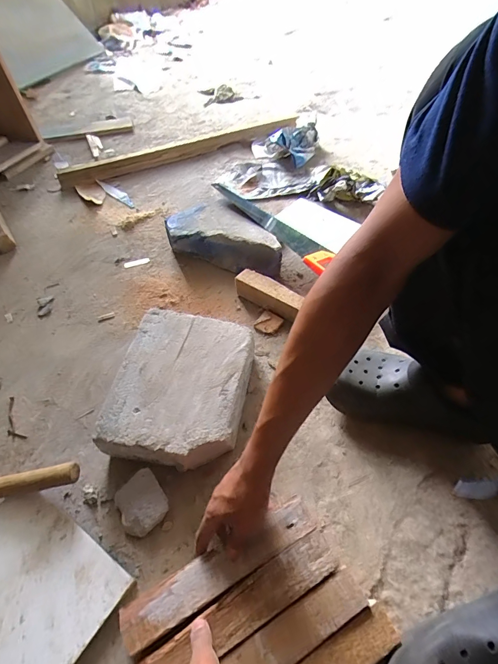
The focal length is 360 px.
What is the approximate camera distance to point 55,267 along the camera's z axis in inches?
32.71

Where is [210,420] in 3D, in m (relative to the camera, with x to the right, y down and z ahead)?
(-0.054, 0.126, 0.521)

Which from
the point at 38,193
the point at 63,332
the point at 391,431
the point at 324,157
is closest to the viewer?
the point at 391,431

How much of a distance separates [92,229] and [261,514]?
803 millimetres

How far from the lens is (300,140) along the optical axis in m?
1.10

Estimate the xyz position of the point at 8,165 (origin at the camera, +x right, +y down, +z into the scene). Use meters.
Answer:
(-0.703, -0.489, 1.055)

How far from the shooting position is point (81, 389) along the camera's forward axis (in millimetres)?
644

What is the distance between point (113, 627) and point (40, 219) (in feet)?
2.96

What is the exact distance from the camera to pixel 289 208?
946 mm

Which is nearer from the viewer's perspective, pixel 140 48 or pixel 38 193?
pixel 38 193

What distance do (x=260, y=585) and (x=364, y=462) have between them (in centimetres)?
22.4

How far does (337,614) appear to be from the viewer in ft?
1.31

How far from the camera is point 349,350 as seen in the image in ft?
1.20

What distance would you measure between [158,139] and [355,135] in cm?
67.6

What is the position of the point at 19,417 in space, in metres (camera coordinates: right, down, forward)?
(-0.385, 0.143, 0.614)

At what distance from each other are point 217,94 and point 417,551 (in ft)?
5.28

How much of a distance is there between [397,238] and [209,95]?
147.4 cm

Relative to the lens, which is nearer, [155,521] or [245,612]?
[245,612]

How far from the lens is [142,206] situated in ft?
3.20

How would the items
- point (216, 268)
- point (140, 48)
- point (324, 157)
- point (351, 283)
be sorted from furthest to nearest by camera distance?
point (140, 48), point (324, 157), point (216, 268), point (351, 283)

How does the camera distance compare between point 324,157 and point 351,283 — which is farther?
point 324,157

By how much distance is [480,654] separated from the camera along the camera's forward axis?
0.36m

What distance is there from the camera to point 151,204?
0.98 metres
